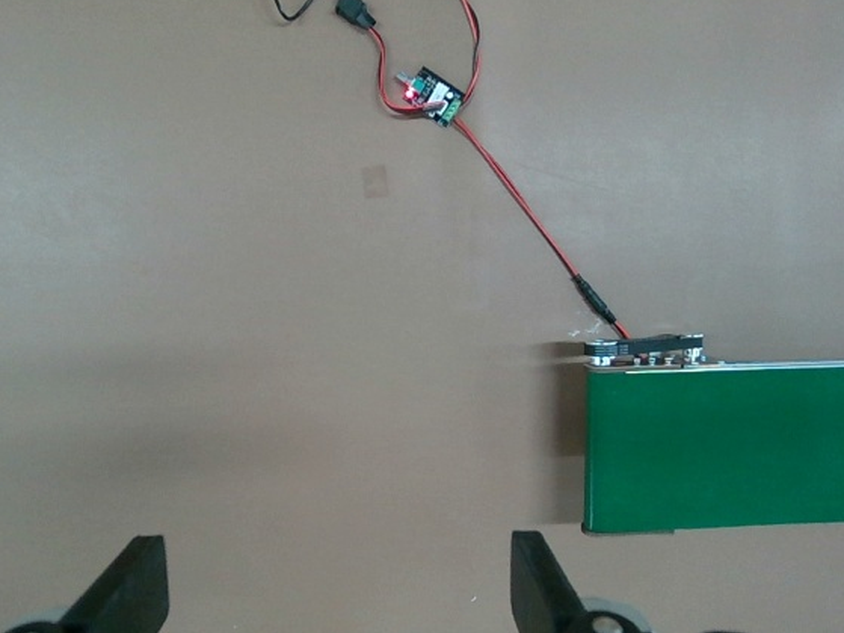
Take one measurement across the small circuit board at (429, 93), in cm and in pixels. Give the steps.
Physical size ≈ 6.4 cm
Edges: (401, 74), (457, 112)
Size in the image = √((457 − 401)² + (112 − 74)²) = 68 px
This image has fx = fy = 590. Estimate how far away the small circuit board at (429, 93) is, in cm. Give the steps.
Distance = focal length × physical size ÷ size in the image = 590 × 6.4 ÷ 68 = 55.5 cm
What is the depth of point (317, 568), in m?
0.600
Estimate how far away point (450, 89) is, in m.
0.540
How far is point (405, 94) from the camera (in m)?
0.547
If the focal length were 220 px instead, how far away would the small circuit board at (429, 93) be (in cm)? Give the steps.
Distance = focal length × physical size ÷ size in the image = 220 × 6.4 ÷ 68 = 20.7 cm
